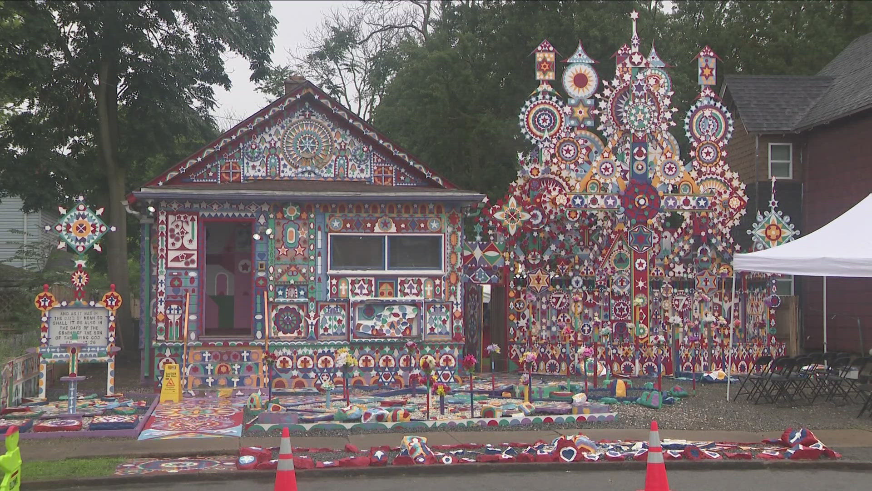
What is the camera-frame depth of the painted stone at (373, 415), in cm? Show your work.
Opposite edges: (361, 416), (389, 415)
Real size parallel to the image plane ≈ 38.1 cm
Size in pixels = √((389 − 361)² + (416 − 415)²) = 28 px
Focal length ≈ 870 px
Depth = focal length × real size / size in pixels = 870 × 38.1 / 28 = 1183.8 cm
